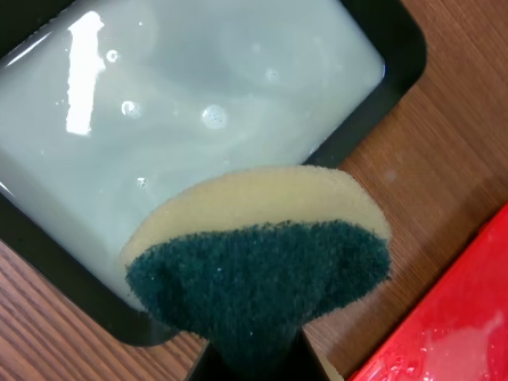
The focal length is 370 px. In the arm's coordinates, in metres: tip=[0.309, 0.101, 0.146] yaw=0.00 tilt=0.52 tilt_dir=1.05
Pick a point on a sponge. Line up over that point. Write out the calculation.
Sponge: pixel (260, 266)
Going straight down, the gripper lands at: (256, 329)
Error right in the image ~ -0.007 m
Error up in the image ~ 0.021 m
Image right, in the arm's axes = (cos(yaw), sin(yaw)) = (cos(0.00), sin(0.00)) = (1.000, 0.000)
Image up, in the arm's axes = (-sin(yaw), cos(yaw)) = (0.000, 1.000)
Move = error right * image right + error up * image up = -0.007 * (1.000, 0.000) + 0.021 * (0.000, 1.000) = (-0.007, 0.021) m
Target = tip + move = (0.309, 0.101) + (-0.007, 0.021) = (0.302, 0.122) m
Distance to move = sqrt((-0.007)**2 + 0.021**2) = 0.022 m
Lined up to begin with (within 0.02 m)? 0.022 >= 0.02, so no
